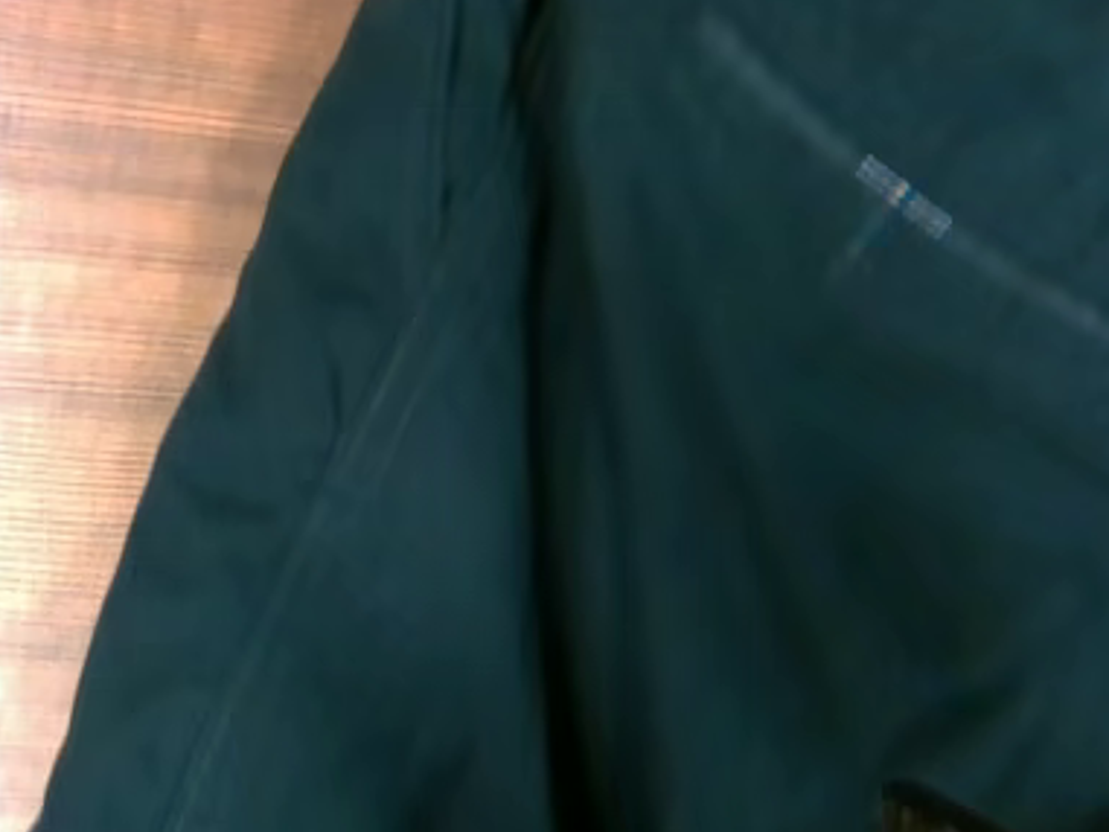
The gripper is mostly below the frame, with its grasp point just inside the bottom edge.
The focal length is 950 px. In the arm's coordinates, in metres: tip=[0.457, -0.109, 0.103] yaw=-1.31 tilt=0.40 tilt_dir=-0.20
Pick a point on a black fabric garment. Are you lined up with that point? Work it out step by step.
Black fabric garment: at (749, 475)
Going straight down, the gripper lands at: (329, 620)
Error right in the image ≈ 0.091 m
Error up in the image ≈ 0.026 m
Image right, in the arm's axes = (cos(yaw), sin(yaw)) = (cos(-1.31), sin(-1.31)) = (0.258, -0.966)
Image up, in the arm's axes = (-sin(yaw), cos(yaw)) = (0.966, 0.258)
Move = error right * image right + error up * image up = 0.091 * (0.258, -0.966) + 0.026 * (0.966, 0.258) = (0.049, -0.081) m
New position = tip + move = (0.457, -0.109) + (0.049, -0.081) = (0.506, -0.190) m
Distance to move = sqrt(0.049^2 + (-0.081)^2) = 0.095 m
Lined up (within 0.02 m)? 0.095 >= 0.02, so no
